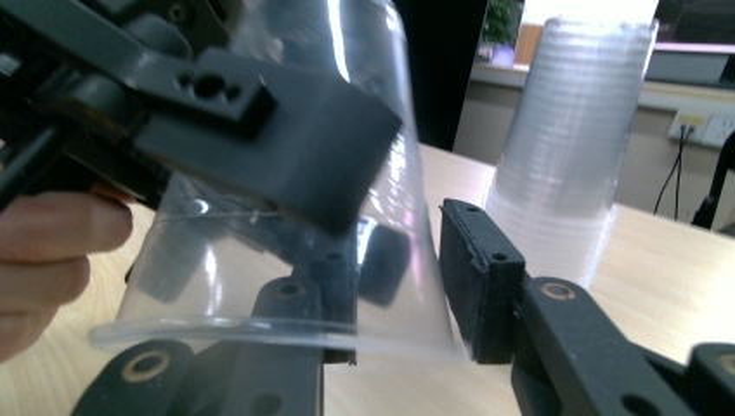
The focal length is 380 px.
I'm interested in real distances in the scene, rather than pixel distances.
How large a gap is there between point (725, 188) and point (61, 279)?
1.56 meters

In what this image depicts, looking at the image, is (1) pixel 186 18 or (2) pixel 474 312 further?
(1) pixel 186 18

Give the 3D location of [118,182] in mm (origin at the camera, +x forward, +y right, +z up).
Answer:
(119, -79, 8)

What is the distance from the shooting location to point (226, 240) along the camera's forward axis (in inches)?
3.45

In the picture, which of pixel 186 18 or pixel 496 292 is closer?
pixel 496 292

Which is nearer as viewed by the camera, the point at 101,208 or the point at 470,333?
the point at 470,333

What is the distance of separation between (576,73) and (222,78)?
6.73 inches

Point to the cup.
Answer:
(207, 252)

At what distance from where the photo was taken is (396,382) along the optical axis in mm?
203

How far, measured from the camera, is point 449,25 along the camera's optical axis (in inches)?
56.42

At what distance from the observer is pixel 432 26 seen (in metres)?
1.41

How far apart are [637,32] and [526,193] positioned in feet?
0.28

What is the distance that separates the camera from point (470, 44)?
4.936ft

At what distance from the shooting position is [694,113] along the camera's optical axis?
1.15m

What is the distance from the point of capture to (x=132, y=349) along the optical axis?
57 mm

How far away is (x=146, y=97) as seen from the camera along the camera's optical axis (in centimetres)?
6.5

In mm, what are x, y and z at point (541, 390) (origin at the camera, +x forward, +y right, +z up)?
(69, 32, -34)

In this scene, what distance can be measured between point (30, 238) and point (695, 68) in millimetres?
2080
